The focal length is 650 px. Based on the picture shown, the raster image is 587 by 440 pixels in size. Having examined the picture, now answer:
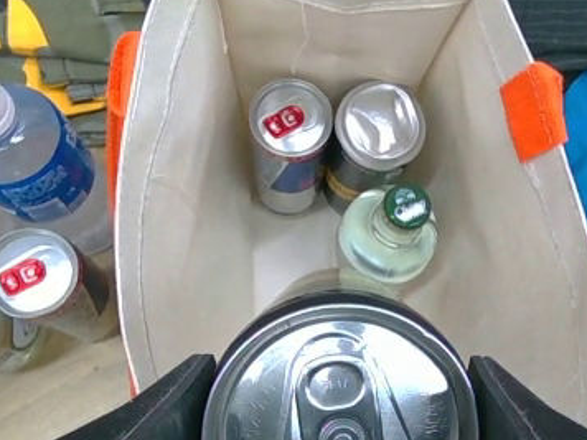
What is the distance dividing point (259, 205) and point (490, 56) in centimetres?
25.5

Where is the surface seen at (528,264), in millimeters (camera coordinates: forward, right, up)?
(324, 122, -23)

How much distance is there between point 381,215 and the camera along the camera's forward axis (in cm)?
37.0

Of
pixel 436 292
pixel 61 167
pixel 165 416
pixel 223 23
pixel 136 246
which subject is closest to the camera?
pixel 165 416

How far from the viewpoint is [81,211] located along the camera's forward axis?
0.435m

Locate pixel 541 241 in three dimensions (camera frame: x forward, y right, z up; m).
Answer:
(0.306, 0.121, -0.010)

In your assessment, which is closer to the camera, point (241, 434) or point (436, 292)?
point (241, 434)

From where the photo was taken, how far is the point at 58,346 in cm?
49.9

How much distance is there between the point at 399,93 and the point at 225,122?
10.6cm

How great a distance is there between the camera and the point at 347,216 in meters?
0.412

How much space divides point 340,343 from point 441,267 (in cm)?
36.9

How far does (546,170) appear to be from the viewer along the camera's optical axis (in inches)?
11.34

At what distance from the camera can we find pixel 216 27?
1.112ft

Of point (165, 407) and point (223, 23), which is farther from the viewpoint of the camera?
point (223, 23)

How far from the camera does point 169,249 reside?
314 millimetres

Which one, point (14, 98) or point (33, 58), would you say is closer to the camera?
point (14, 98)

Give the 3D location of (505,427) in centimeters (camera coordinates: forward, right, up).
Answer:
(9.6, 3.3, -3.3)

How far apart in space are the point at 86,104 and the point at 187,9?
10.14 inches

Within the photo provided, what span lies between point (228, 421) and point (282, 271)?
395 millimetres

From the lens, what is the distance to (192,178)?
0.341m

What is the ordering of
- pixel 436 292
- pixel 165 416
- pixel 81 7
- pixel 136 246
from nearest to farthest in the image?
pixel 165 416
pixel 136 246
pixel 436 292
pixel 81 7

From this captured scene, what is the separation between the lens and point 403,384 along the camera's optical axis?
0.392ft
